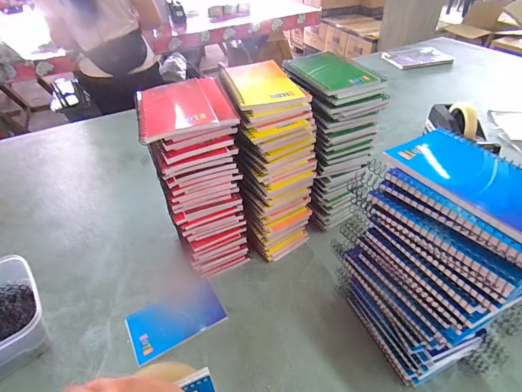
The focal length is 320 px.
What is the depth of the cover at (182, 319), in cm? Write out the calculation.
Edge pixels: (131, 344), (218, 298)
Actual span ≈ 14.6 cm
Apparent span = √((218 − 131)² + (344 − 298)²) = 98 px
Depth = focal length × actual span ÷ apparent span = 320 × 14.6 ÷ 98 = 47.7 cm
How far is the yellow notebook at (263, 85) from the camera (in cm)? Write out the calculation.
Edge pixels: (220, 72), (305, 96)
Actual span ≈ 11.9 cm
Apparent span = √((305 − 220)² + (96 − 72)²) = 88 px
Depth = focal length × actual span ÷ apparent span = 320 × 11.9 ÷ 88 = 43.3 cm
